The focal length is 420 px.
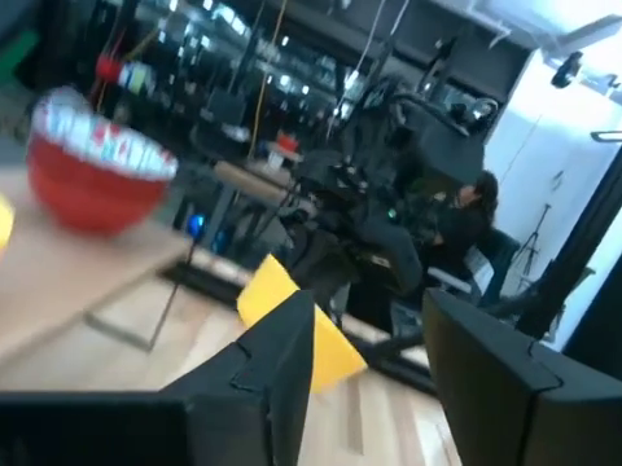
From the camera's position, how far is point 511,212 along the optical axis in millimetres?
4153

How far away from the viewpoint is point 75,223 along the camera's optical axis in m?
0.350

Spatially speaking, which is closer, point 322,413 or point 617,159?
point 322,413

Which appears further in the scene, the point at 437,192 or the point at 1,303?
the point at 437,192

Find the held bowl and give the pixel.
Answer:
[332,355]

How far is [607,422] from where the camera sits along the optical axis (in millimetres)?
44

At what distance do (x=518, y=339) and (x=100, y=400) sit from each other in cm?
6.7

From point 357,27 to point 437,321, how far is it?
4.875 metres

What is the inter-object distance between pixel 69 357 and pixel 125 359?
2.21 inches

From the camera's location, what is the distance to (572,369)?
6.2 centimetres

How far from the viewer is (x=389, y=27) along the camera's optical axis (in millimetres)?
4451

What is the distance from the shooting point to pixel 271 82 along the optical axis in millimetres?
4450

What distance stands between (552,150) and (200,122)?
3.641m

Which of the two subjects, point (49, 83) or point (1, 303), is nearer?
point (1, 303)

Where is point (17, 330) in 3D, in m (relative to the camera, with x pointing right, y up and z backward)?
(-0.162, -0.054, -0.239)

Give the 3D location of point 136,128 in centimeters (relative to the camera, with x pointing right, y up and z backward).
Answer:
(-189.7, 114.1, -469.5)

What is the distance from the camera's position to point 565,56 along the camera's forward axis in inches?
157.44

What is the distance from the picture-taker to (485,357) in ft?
0.232
